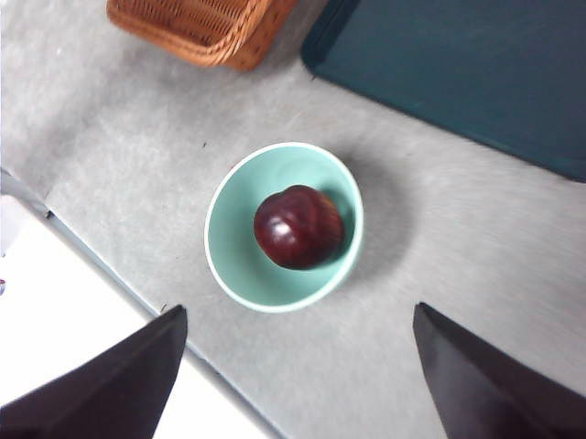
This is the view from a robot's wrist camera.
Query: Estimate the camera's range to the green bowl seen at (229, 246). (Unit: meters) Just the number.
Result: 0.306
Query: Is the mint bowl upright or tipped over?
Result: It's upright, with its open side facing up.
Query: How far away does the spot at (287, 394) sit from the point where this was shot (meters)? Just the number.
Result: 0.307
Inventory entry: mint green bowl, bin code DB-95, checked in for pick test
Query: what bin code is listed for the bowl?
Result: DB-95
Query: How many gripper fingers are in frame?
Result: Two gripper fingers are in frame.
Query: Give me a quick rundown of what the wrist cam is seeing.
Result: A pale green bowl with a dark red, shiny round item in it sits on a grey surface. Part of a brown basket and a dark flat tray-like object show at the top, and a white object runs along the lower left. Two dark gripper fingers poke in from the bottom.
